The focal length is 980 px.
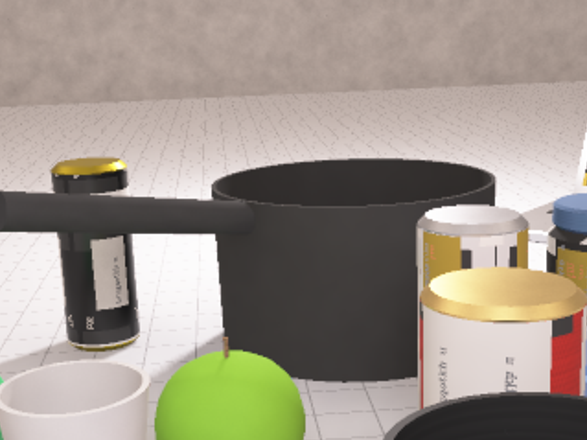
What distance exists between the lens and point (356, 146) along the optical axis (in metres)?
1.711

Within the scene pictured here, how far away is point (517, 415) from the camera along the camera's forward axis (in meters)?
0.309

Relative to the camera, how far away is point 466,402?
305mm

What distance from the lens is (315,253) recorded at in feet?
1.996
